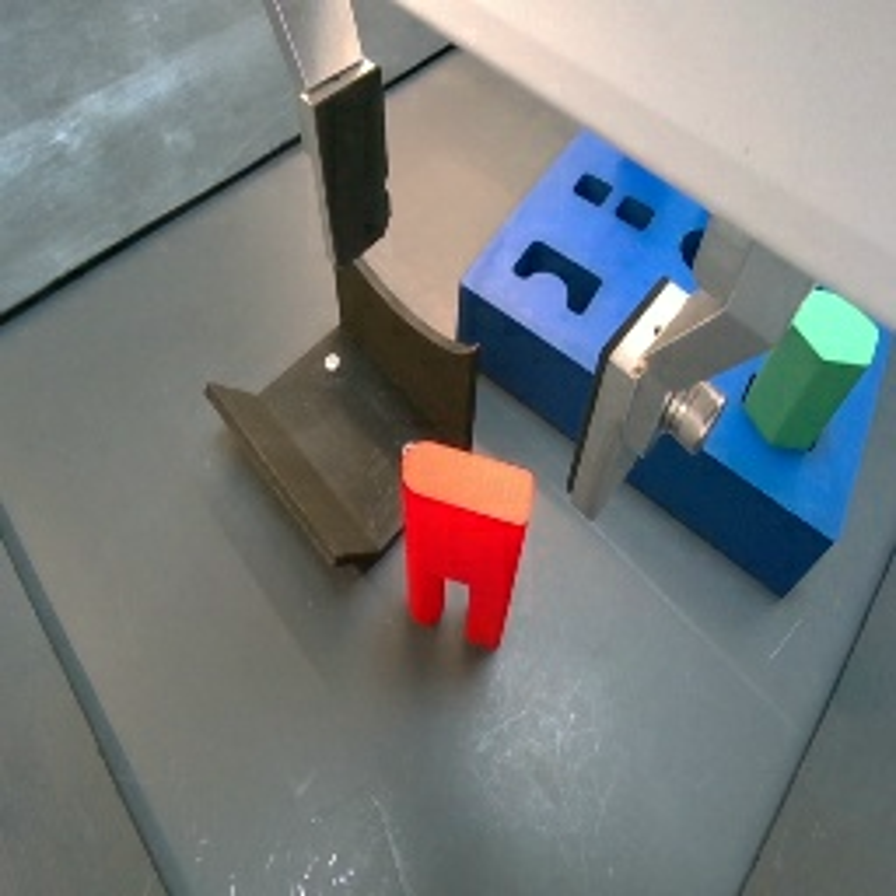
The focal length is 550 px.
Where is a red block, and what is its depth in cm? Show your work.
Location: (467, 516)
Endpoints: (407, 533), (516, 558)
Apparent size = √((516 − 407)² + (558 − 533)²) = 112 px
Physical size ≈ 4.7 cm
Distance from the camera = focal length × physical size / apparent size = 550 × 4.7 / 112 = 23.1 cm
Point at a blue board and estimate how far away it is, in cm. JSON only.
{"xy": [593, 239], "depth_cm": 36.2}
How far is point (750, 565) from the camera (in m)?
0.31
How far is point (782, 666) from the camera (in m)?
0.29
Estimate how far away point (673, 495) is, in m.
0.32
